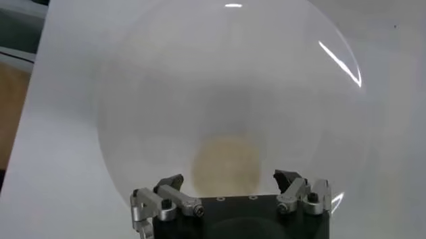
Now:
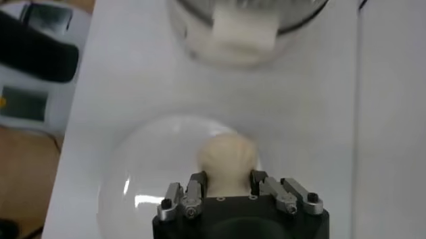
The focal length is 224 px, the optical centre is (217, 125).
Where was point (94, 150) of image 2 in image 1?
[98, 27]
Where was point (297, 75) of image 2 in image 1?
out of view
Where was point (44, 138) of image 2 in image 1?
hidden
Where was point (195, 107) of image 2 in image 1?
out of view
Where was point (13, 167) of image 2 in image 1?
[9, 113]
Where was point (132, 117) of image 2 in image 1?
out of view
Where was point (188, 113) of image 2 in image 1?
out of view
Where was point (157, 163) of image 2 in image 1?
[197, 56]
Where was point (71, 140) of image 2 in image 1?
[62, 8]
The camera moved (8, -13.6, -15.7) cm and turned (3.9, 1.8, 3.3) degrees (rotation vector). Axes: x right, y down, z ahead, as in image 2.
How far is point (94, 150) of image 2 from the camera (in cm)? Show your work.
Same point in image 1: (98, 27)
Lens distortion: small
Corrected for the turn = (98, 27) rotated by (-3.9, -1.8, -3.3) degrees = (87, 50)
Disparity in y = 50 - 150 = -100 px
Pixels from centre = 50 - 125 = -75 px
Depth = (focal length × move down - pixels from centre × move ahead) / disparity = (224 × (-13.6) - (-75) × (-15.7)) / (-100) = (-3046.4 - 1177.5) / (-100) = -4223.9 / (-100) = 42.2 cm
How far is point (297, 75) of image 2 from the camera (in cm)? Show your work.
Same point in image 1: out of view, so can't triangulate
Depth by eye ≈ 50.4 cm
